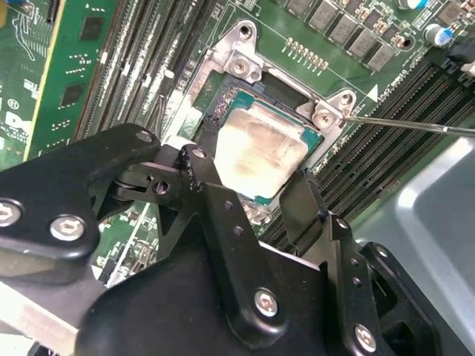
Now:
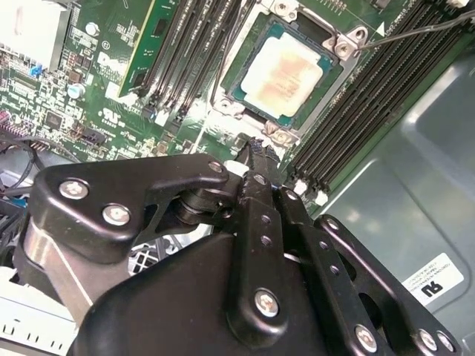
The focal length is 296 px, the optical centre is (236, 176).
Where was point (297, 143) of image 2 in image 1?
[267, 219]
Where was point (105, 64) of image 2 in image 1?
[17, 126]
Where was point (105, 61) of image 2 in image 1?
[15, 123]
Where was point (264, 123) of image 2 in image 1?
hidden
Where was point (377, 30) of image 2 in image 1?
[368, 95]
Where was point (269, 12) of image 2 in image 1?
[224, 72]
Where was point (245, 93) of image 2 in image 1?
hidden
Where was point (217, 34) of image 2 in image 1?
[156, 96]
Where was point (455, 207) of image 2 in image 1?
out of view
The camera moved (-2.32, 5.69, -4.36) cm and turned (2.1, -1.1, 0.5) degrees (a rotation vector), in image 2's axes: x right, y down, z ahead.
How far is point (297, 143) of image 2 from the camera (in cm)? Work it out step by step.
In image 1: (267, 219)
Lens distortion: small
With the camera's turn undone = (267, 219) rotated by (-2.1, 1.1, -0.5) degrees = (273, 230)
Shift in y = 230 − 143 = 87 px
Pixels from centre = 230 − 176 = 54 px
Depth = (focal length × move down − pixels from centre × move ahead) ÷ shift = (296 × 5.69 − 54 × (-4.36)) ÷ 87 = (1684.24 − (-235.44)) ÷ 87 = 1919.68 ÷ 87 = 22.1 cm
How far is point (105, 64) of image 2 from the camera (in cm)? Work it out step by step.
In image 1: (17, 126)
Lens distortion: small
With the camera's turn undone = (17, 126) rotated by (-2.1, 1.1, -0.5) degrees = (26, 140)
Shift in x = 26 − 105 = -79 px
Pixels from centre = 26 − 236 = -210 px
Depth = (focal length × move right − pixels from centre × move ahead) ÷ shift = (296 × (-2.32) − (-210) × (-4.36)) ÷ (-79) = (-686.72 − 915.6) ÷ (-79) = -1602.32 ÷ (-79) = 20.3 cm
